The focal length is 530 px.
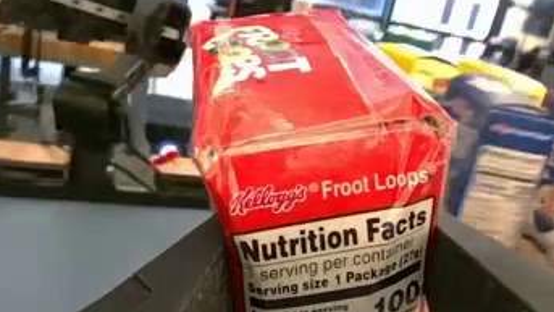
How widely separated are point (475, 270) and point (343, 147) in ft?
0.091

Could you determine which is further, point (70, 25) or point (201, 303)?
point (70, 25)

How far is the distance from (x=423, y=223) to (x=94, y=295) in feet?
1.657

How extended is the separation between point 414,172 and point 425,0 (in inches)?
197.34

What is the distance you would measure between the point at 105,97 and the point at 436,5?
15.082 ft

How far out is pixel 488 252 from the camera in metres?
0.081

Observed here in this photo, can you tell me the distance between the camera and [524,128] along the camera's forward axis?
275 millimetres

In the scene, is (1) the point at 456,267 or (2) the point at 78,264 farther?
(2) the point at 78,264

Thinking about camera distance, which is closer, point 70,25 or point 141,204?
point 70,25

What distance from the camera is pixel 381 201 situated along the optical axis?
89 millimetres

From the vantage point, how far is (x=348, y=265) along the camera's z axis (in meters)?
0.093

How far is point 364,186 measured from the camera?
8.7 centimetres

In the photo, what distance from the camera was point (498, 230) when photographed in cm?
29.4

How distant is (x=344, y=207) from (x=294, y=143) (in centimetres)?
1.4

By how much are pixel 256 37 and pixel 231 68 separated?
1.4cm

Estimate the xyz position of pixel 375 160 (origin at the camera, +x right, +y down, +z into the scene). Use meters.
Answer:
(0.016, 0.001, 0.086)

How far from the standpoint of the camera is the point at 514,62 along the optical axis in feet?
13.229

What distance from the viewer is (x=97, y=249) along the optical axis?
61.2 centimetres

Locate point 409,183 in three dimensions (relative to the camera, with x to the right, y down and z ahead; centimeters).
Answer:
(2.3, 0.5, 8.9)

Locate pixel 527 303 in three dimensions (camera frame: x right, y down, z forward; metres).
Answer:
(0.032, 0.019, 0.065)

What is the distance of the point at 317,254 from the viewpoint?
0.091m

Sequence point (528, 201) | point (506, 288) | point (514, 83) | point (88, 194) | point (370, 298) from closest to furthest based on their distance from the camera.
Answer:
point (506, 288) → point (370, 298) → point (528, 201) → point (514, 83) → point (88, 194)

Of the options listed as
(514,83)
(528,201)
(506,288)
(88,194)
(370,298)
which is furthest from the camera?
(88,194)
